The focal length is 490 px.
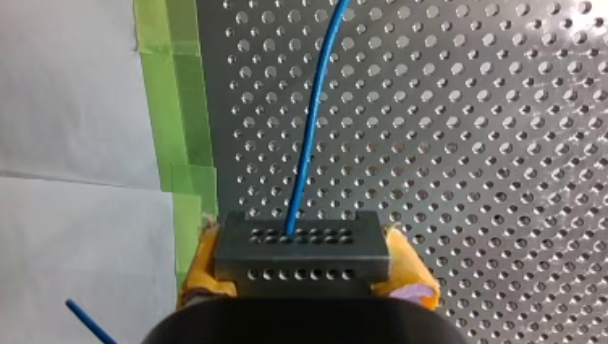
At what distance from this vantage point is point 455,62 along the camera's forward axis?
14.20 inches

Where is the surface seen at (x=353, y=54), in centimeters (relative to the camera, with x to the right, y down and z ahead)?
(3.7, -8.8, 36.7)

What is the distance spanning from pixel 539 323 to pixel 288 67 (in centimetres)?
30.5

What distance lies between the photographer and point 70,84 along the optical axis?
1.334ft

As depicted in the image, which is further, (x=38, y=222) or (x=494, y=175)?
(x=38, y=222)

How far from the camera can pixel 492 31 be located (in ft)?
1.150

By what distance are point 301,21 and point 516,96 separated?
0.168m

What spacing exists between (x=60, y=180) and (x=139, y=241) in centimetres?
9.0

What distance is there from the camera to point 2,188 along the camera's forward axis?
452mm

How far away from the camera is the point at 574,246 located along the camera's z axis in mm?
400

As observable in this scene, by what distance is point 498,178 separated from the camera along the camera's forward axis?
1.264 ft

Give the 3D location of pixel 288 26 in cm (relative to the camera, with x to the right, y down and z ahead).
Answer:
(-1.2, -10.9, 36.6)

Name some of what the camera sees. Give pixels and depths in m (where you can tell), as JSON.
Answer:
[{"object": "grey connector block", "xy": [301, 247]}, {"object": "blue cable", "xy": [312, 110]}, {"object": "perforated table", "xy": [474, 134], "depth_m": 0.376}]

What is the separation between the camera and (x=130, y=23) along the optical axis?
38.2cm

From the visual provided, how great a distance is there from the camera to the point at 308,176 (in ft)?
1.328

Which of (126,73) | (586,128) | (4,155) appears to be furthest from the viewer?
(4,155)

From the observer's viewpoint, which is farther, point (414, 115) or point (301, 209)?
point (301, 209)

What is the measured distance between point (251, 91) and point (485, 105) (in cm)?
17.9
